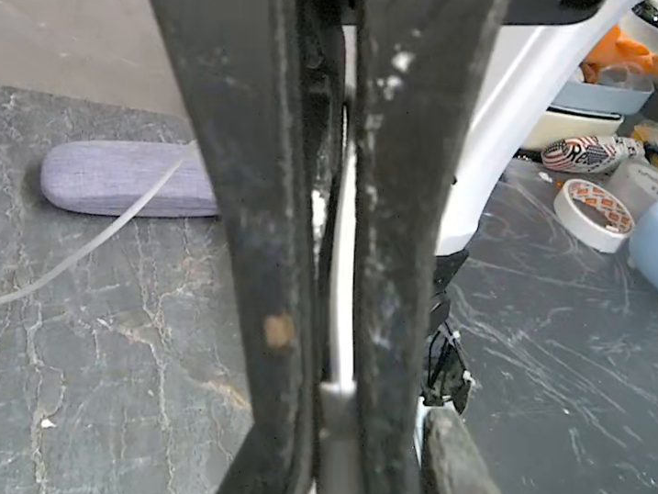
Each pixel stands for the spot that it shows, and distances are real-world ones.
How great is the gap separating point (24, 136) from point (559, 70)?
44.5 cm

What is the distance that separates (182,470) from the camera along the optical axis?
0.41 m

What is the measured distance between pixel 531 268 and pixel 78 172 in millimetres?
439

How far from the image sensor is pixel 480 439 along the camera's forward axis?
1.608 ft

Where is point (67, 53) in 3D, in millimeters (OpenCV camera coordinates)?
(-274, -193, 634)

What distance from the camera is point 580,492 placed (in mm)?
490

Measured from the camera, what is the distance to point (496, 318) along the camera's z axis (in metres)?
0.58

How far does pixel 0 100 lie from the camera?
21.85 inches

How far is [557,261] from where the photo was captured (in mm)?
668

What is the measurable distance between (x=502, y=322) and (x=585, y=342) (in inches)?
3.44

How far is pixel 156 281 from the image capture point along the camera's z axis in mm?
488

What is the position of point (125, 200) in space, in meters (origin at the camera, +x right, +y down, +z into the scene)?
(-0.159, -0.038, 0.494)

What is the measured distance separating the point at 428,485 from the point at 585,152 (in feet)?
2.47

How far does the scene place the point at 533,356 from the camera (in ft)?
1.85

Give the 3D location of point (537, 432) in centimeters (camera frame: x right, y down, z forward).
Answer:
(16.3, 12.9, 51.3)

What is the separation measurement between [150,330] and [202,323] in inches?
1.46

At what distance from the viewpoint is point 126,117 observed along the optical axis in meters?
0.60
